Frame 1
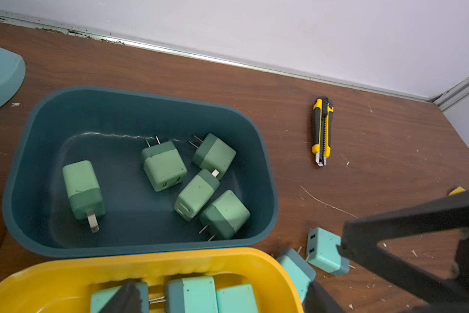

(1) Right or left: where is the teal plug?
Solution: left
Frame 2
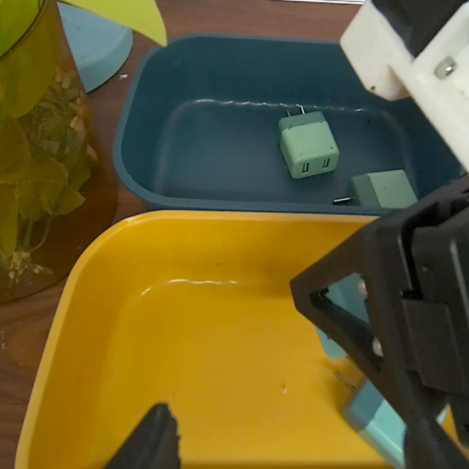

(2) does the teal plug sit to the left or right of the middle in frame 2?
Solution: right
